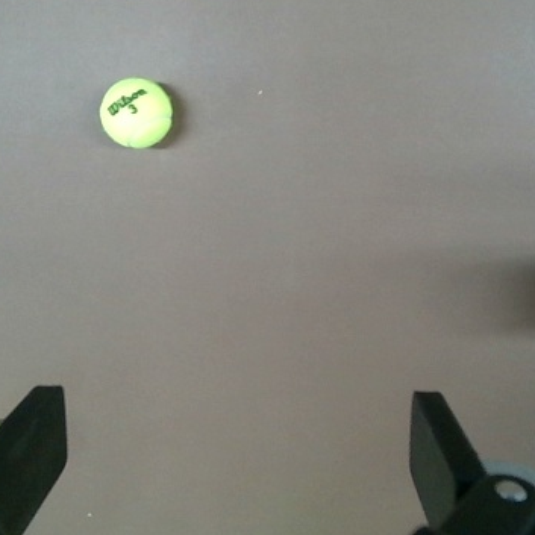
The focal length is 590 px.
the ball located at column 135, row 111 width (real): 7cm.
